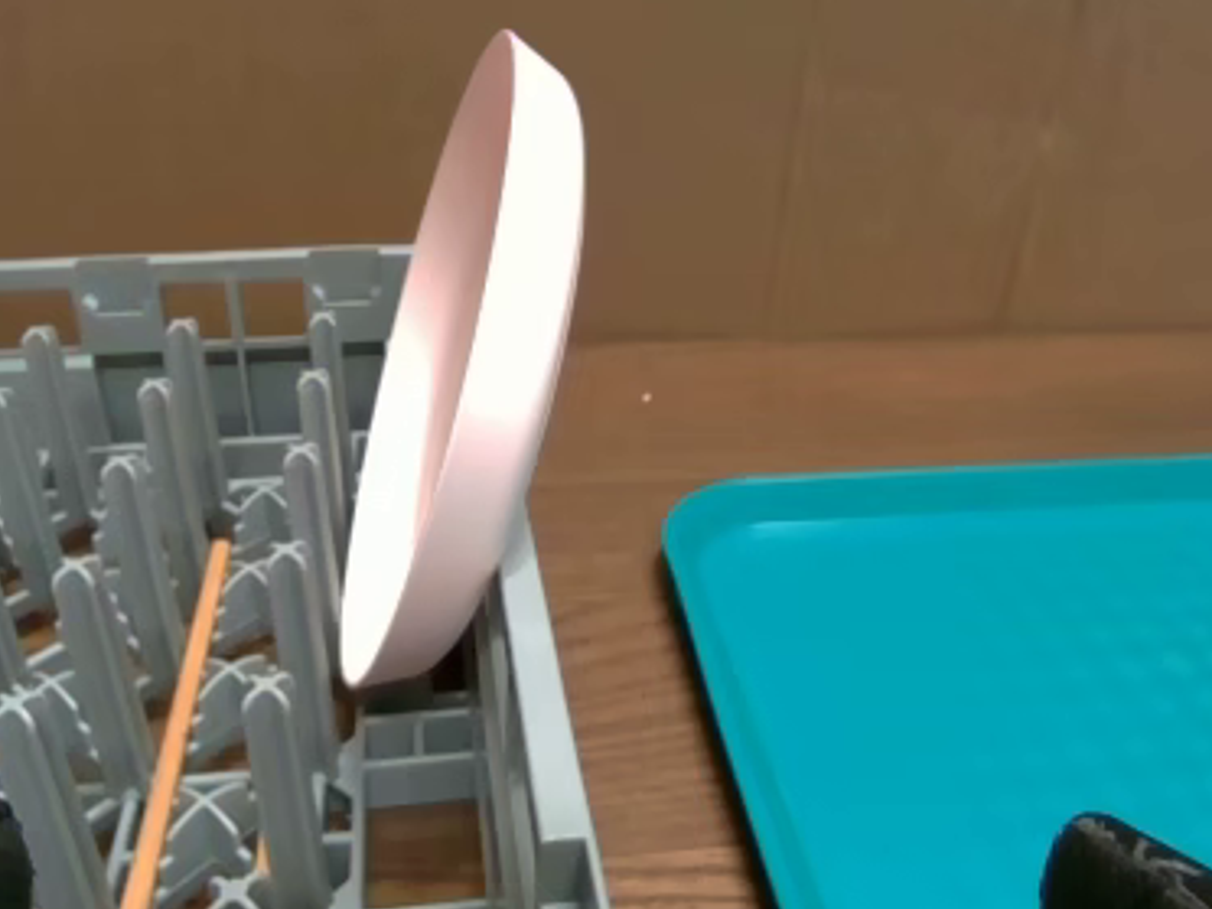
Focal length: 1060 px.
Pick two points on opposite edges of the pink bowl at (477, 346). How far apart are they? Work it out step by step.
Physical size: about 14.8 cm
Edges: (398, 677), (543, 58)
Apparent size = sqrt((543 - 398)^2 + (677 - 58)^2) = 636 px
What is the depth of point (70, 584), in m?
0.258
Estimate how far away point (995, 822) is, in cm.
30.7
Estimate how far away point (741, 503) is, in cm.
44.1
